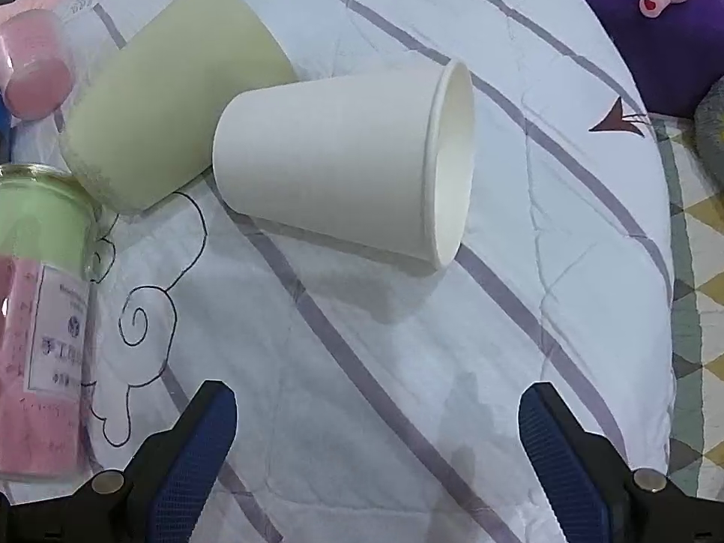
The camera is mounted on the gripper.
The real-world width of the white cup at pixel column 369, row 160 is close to 2.2 inches.
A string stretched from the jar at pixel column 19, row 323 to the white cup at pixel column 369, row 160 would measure 5.7 inches.
